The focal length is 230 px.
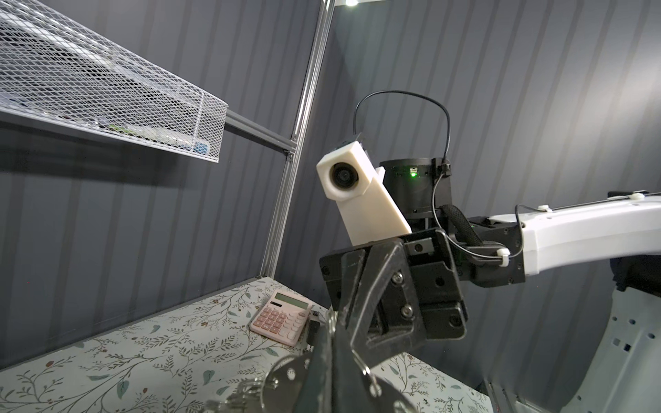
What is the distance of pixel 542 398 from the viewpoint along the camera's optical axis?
0.561m

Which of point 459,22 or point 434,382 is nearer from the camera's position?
point 434,382

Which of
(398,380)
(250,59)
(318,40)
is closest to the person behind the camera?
(398,380)

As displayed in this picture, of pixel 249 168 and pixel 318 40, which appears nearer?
pixel 249 168

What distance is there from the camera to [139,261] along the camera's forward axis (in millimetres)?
491

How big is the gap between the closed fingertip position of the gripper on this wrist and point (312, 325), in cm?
49.4

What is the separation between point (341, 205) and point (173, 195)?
0.491 m

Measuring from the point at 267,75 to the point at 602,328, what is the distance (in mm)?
1013

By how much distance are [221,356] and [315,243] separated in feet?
1.386

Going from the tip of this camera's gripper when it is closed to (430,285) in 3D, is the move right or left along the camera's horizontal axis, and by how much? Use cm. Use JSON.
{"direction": "right", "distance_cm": 7.4}

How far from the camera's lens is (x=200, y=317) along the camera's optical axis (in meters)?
0.549

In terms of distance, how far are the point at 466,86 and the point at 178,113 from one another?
27.33 inches

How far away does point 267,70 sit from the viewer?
26.05 inches

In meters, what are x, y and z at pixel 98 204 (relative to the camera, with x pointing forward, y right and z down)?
(0.409, -0.409, -0.003)

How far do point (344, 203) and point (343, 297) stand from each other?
7.1 cm

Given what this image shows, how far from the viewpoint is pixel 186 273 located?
0.600m

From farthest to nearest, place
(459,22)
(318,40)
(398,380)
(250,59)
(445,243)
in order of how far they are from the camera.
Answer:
(318,40) > (459,22) > (250,59) > (398,380) > (445,243)

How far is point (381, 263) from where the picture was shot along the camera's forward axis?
15.4 cm

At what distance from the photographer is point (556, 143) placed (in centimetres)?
55.7

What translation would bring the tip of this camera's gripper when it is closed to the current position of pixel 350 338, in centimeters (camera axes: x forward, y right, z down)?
(2.1, 1.1, 1.0)

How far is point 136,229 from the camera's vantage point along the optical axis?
472 mm

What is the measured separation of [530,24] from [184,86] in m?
0.806

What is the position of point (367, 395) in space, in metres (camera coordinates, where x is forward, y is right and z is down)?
(0.069, 0.011, 0.052)

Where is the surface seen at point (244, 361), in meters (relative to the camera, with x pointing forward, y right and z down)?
(0.465, -0.173, 0.291)

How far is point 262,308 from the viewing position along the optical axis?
2.129 ft

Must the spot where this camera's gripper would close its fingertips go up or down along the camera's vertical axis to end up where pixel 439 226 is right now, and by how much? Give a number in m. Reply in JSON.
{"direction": "up", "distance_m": 0.031}

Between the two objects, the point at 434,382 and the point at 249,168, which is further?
the point at 249,168
